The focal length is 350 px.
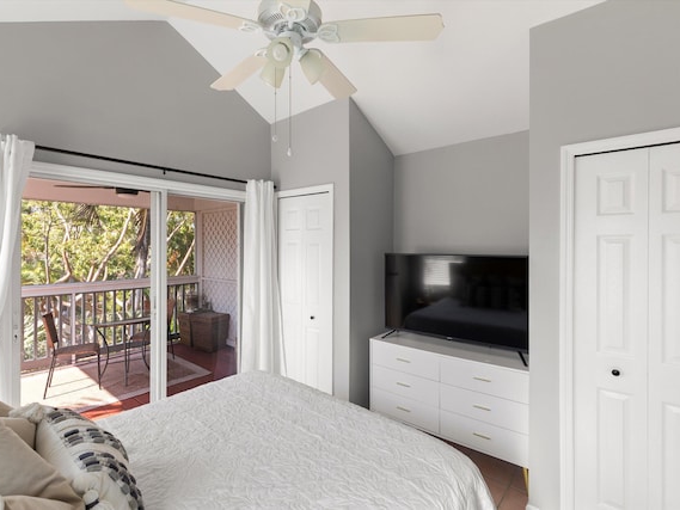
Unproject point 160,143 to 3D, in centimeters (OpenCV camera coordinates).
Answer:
(-147, -91, 285)

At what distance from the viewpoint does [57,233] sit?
2481 millimetres

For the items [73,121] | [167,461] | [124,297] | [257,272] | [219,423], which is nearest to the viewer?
[167,461]

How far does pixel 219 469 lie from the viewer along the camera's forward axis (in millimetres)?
1360

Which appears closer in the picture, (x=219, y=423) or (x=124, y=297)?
(x=219, y=423)

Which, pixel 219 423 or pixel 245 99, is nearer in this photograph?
pixel 219 423

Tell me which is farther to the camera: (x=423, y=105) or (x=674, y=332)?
(x=423, y=105)

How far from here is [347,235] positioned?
3.07 m

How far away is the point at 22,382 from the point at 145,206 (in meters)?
1.49

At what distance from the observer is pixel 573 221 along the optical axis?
2033 millimetres

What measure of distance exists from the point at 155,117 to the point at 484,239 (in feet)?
9.53

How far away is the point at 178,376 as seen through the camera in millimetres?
3151

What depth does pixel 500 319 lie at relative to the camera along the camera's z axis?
2.69 meters

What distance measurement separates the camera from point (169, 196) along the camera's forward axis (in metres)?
3.01

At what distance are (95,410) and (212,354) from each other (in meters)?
1.02

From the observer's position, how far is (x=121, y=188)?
8.94ft

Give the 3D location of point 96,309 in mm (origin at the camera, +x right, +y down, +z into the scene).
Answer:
(-1908, 430, 2714)

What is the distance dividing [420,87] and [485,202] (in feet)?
3.59

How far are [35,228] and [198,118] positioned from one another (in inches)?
59.6

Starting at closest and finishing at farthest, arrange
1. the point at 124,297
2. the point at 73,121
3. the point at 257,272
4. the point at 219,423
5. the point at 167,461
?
the point at 167,461 < the point at 219,423 < the point at 73,121 < the point at 124,297 < the point at 257,272

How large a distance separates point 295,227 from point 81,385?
218cm

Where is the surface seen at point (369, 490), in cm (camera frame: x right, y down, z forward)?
(10, 83, 126)

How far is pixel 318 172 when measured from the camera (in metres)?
3.29
